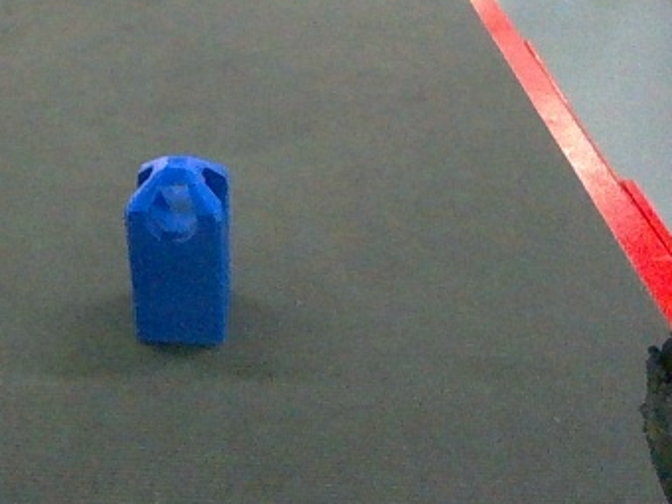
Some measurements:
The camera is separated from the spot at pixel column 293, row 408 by 0.370 m.
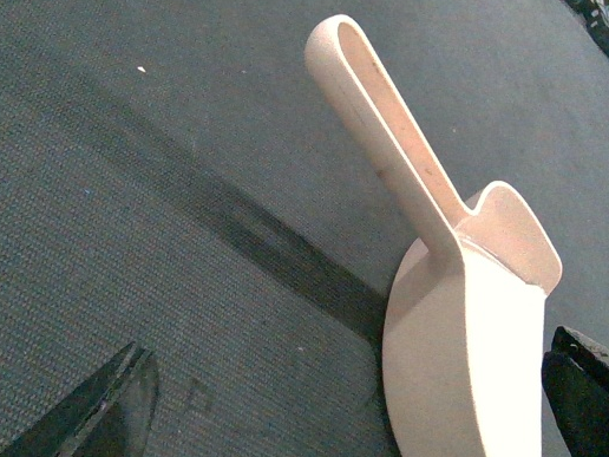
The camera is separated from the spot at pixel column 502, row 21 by 0.703 m.
